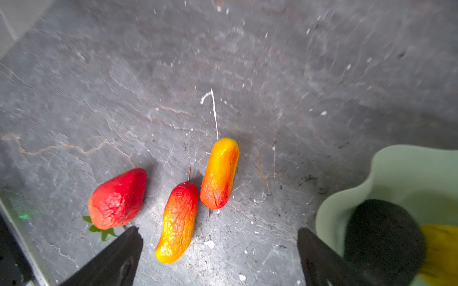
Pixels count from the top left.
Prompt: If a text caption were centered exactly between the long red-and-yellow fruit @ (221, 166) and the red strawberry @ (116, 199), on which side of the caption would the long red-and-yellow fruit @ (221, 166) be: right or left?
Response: right

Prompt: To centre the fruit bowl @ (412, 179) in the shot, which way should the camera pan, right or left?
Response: right

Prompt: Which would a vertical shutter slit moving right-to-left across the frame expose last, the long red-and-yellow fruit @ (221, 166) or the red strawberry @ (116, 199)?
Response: the red strawberry

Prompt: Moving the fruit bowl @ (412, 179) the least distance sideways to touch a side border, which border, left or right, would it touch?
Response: right

